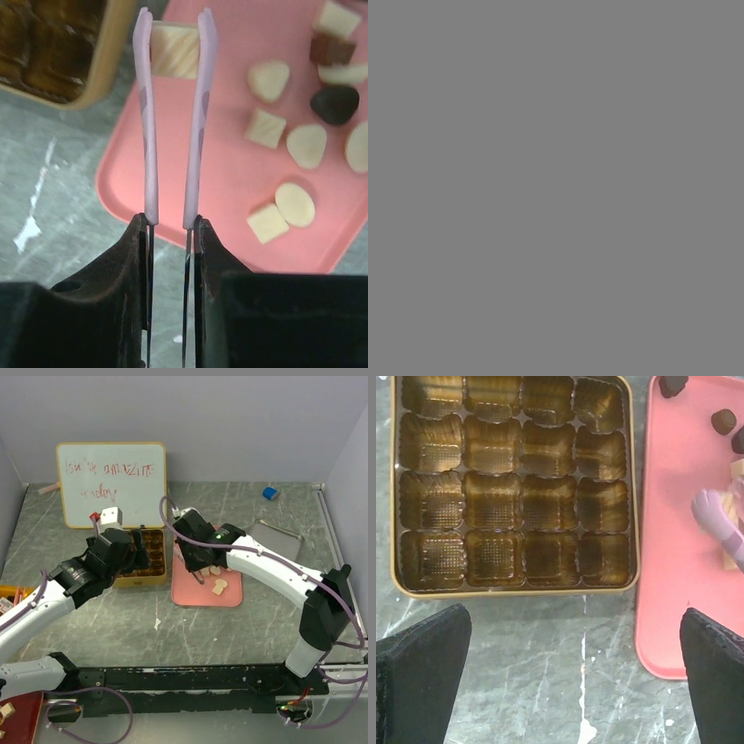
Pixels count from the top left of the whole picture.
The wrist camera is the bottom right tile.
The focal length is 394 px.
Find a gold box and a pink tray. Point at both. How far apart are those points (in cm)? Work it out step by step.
Gold box: at (514, 590), depth: about 28.4 cm
Pink tray: at (678, 573), depth: about 37.9 cm
Difference across the image: about 14.0 cm
Depth difference = 37.9 - 28.4 = 9.5 cm
Total distance = sqrt(difference across the image^2 + depth difference^2) = sqrt(14.0^2 + 9.5^2) = 16.9 cm
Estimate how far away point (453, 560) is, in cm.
31.8
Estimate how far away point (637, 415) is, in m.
0.386
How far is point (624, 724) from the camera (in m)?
0.355
